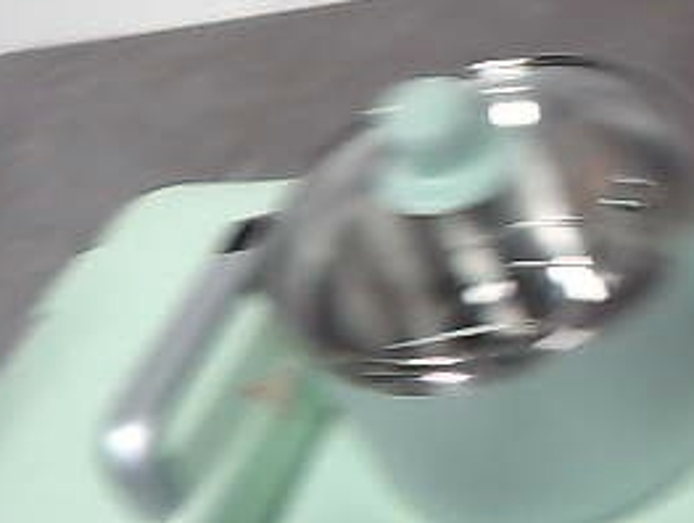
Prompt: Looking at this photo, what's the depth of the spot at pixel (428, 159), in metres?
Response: around 0.386 metres

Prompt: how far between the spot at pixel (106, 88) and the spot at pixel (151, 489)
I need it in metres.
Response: around 0.609 metres

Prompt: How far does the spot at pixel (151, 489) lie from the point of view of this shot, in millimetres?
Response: around 426 millimetres

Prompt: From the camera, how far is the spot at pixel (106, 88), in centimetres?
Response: around 97.9 centimetres

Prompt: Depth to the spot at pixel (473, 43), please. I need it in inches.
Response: around 31.3 inches

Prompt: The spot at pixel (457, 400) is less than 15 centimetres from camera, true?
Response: no

